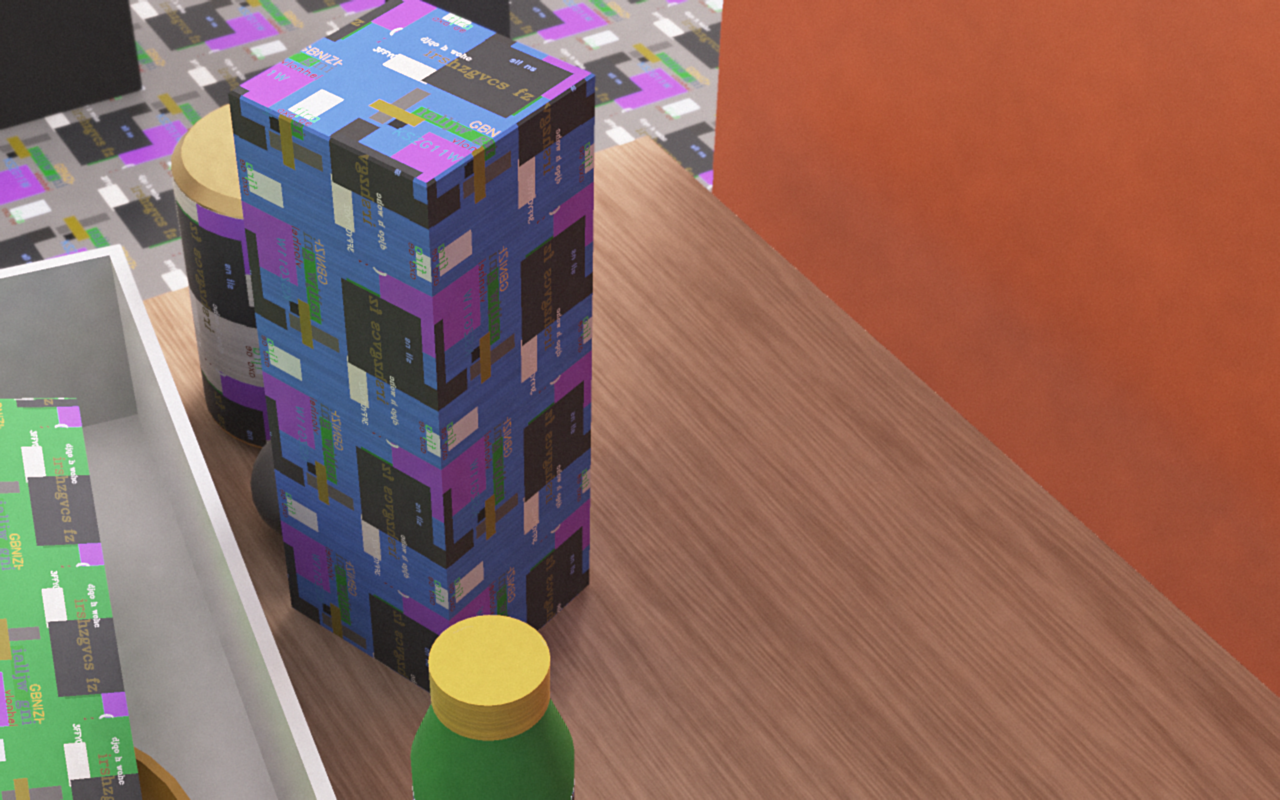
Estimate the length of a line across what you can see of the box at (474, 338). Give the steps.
Real size ≈ 9.8 cm
Endpoints: (262, 365), (591, 324)
Size in pixels = √((591 − 262)² + (365 − 324)²) = 332 px
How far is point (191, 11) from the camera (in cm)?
274.5
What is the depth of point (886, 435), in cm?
75.1
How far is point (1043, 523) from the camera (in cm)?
71.8
